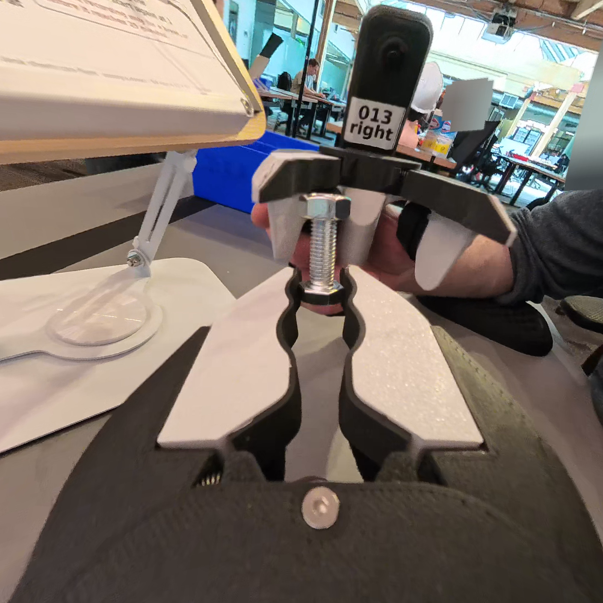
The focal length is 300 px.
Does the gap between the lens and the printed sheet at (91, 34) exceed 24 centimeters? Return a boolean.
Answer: False
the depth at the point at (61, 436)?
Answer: 19.1 centimeters from the camera.
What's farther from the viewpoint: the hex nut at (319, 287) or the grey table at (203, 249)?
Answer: The farther one is the grey table.
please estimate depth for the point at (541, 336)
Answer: About 35.8 centimeters from the camera.
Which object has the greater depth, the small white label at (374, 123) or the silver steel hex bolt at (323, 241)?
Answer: The small white label is further.
